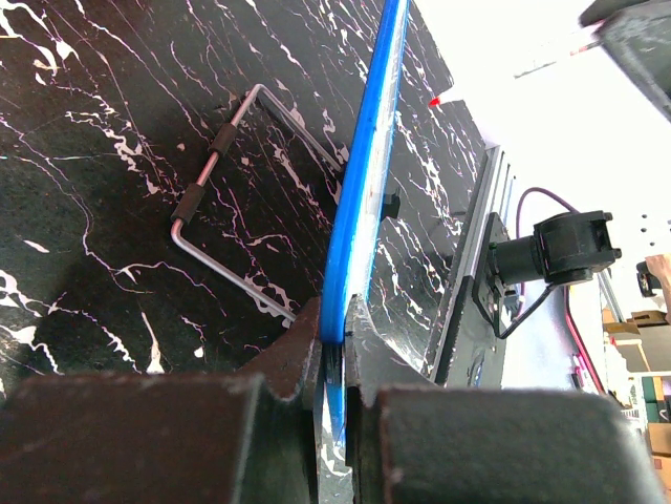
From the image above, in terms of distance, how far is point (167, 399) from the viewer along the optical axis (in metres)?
0.033

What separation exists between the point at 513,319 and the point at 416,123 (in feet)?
1.063

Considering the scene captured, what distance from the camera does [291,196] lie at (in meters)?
0.318

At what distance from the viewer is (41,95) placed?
7.90 inches

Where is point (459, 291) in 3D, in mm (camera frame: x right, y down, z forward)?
(147, 42, 488)

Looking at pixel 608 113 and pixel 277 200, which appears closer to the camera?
pixel 277 200

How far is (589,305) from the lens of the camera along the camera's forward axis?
1.001 meters

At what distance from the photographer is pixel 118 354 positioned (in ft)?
0.655

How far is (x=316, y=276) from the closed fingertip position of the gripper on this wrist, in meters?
0.167

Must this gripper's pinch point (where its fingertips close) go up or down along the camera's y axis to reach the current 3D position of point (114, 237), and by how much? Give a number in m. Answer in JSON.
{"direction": "up", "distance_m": 0.029}

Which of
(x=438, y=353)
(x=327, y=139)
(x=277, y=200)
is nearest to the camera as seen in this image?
(x=277, y=200)

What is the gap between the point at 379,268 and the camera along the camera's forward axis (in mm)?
386

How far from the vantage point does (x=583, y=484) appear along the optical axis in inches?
1.15

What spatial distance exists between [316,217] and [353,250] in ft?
0.757

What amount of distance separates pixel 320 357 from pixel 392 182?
0.362m

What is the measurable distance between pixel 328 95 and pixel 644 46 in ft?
0.849

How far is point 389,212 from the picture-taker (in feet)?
1.354

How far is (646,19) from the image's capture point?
0.588 ft

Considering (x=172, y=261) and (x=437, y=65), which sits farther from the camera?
(x=437, y=65)

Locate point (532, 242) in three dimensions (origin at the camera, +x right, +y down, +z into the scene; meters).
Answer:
(0.255, -0.018, 0.532)

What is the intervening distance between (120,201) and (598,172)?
2.764 feet

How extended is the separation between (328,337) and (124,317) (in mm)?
145

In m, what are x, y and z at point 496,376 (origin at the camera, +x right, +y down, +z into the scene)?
(0.204, 0.154, 0.521)

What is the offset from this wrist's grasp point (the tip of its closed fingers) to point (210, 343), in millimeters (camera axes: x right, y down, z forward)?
(-72, 32, 88)

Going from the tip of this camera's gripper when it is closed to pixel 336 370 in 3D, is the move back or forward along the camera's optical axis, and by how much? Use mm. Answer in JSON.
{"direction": "back", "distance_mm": 36}

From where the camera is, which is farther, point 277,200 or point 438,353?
point 438,353

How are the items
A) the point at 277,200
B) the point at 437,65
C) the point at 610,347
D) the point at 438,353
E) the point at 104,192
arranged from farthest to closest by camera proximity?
1. the point at 610,347
2. the point at 437,65
3. the point at 438,353
4. the point at 277,200
5. the point at 104,192
